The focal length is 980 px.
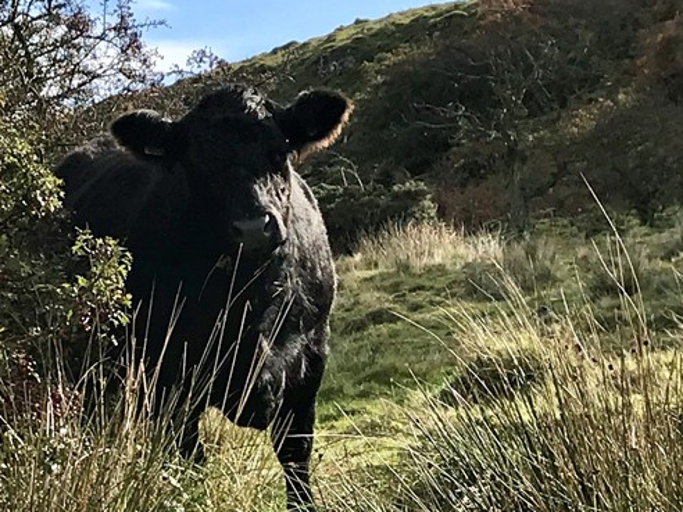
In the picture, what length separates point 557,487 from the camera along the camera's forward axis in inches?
132

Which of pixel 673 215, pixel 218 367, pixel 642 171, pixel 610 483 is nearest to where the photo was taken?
pixel 610 483

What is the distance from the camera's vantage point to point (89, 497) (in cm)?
347

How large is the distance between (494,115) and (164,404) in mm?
22937

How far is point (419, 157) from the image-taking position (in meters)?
33.5

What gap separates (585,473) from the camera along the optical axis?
327 cm

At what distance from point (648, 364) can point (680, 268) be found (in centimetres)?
810

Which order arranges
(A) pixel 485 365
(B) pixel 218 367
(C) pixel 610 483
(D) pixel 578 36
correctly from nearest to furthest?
(C) pixel 610 483
(B) pixel 218 367
(A) pixel 485 365
(D) pixel 578 36

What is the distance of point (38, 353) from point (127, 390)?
0.71m

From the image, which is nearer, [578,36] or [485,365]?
[485,365]

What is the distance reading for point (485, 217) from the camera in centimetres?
2445

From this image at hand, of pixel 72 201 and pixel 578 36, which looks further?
pixel 578 36

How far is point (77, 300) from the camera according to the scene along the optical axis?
13.7 ft

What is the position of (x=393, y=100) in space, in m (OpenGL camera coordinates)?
(1.96, 5.87, -36.94)

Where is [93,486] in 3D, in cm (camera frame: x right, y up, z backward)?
(-89, -83, -351)

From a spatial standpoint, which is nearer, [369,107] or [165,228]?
[165,228]

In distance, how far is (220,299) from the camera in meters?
5.50

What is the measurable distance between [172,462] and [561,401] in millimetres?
1734

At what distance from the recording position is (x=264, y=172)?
548 cm

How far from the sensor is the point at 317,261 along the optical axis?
6433 mm

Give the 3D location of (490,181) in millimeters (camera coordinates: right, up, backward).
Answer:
(4222, 2124, -27811)

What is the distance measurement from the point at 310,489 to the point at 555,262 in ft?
26.0

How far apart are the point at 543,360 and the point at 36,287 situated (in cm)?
211
